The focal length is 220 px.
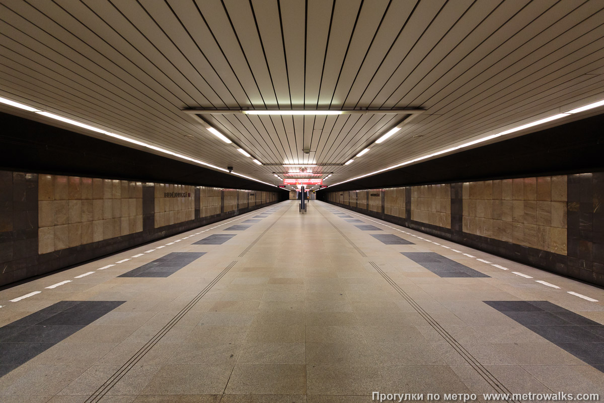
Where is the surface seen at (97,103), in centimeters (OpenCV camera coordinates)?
(-353, -170, 376)

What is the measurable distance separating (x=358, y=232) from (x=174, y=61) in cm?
1006

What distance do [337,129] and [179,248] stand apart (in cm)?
684

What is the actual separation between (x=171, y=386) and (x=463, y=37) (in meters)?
4.65

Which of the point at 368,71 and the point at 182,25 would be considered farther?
the point at 368,71

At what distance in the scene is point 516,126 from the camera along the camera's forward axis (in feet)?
16.2

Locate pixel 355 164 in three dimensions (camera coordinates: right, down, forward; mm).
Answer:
(2885, -1964, 11672)

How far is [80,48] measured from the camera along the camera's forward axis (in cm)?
244

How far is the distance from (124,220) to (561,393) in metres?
10.4

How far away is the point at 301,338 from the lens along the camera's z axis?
279 cm

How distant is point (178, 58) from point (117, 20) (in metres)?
0.67

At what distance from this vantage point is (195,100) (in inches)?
153

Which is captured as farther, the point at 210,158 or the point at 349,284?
the point at 210,158

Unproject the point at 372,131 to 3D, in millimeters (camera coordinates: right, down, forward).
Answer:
(1834, -1834, 5664)

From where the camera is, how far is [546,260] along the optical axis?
5.61 metres

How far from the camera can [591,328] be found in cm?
305

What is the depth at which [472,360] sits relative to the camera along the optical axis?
2.44 metres

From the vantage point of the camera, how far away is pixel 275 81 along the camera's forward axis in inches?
129

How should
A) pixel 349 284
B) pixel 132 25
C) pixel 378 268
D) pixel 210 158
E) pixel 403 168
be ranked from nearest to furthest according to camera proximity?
pixel 132 25, pixel 349 284, pixel 378 268, pixel 210 158, pixel 403 168

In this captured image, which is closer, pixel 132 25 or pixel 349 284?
pixel 132 25

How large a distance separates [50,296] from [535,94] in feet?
29.8

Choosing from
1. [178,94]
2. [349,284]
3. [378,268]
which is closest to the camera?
[178,94]

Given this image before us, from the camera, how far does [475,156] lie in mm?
6879
